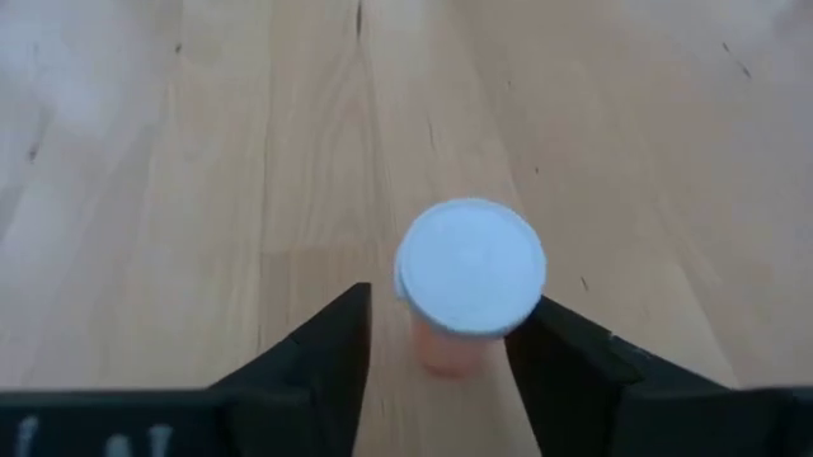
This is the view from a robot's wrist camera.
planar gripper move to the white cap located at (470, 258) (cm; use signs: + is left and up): [-0.1, 2.5]
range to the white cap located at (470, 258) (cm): 7.2
